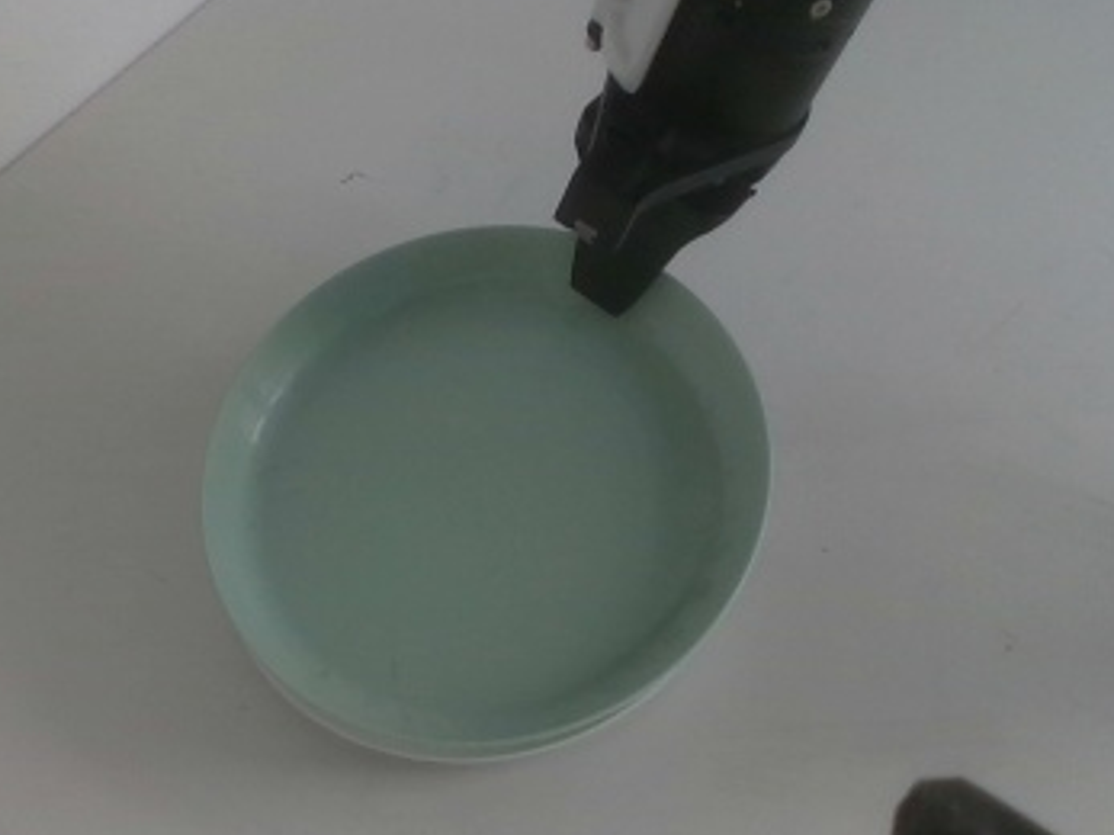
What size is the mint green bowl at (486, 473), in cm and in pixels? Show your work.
Actual size ≈ 19.8 cm
Edges: (232, 617), (743, 361)
Apparent size = sqrt((743 - 232)^2 + (617 - 361)^2) = 572 px
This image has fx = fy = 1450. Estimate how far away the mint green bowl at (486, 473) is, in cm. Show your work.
Depth = focal length * actual size / apparent size = 1450 * 19.8 / 572 = 50.2 cm
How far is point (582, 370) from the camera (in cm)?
54.8
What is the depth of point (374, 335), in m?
0.57
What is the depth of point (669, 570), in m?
0.51
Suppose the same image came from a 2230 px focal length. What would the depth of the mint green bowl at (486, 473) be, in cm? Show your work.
Depth = focal length * actual size / apparent size = 2230 * 19.8 / 572 = 77.2 cm
